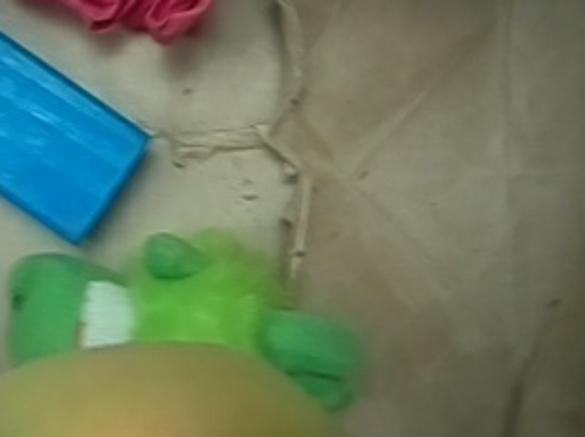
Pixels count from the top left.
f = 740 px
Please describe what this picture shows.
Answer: The picture shows a green plush toy, a blue rectangular object and a wrinkled pink item on a pale, cracked surface, with a rounded yellowish-tan shape at the bottom edge.
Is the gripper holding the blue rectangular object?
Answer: No, the blue rectangular object is not being held by the gripper.
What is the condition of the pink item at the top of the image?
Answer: Gathered and wrinkled
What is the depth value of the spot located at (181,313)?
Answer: 0.146 m.
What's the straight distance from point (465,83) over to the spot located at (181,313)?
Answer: 0.091 m.
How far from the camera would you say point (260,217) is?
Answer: 0.182 m.
